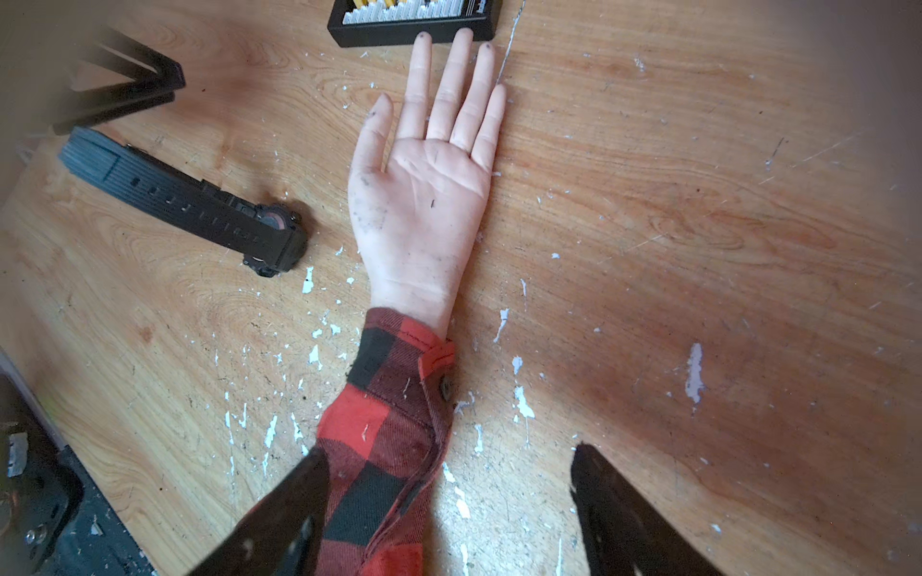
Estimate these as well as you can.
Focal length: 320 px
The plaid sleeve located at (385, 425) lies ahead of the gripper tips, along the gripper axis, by 4.9 cm.
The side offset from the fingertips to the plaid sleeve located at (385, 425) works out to 3.3 cm to the left.
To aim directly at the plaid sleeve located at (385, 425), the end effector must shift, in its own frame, down.
